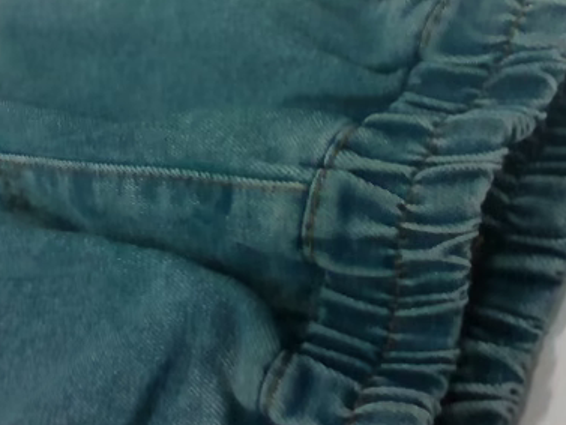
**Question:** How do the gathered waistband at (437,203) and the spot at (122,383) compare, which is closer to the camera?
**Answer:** the gathered waistband at (437,203)

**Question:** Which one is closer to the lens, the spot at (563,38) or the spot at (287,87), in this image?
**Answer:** the spot at (563,38)

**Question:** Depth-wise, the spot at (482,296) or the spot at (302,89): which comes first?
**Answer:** the spot at (482,296)

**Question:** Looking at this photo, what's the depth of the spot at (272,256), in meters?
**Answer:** 0.237 m

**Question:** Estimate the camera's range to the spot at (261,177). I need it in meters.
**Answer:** 0.238 m

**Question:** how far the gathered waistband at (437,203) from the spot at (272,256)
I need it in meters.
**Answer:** 0.047 m

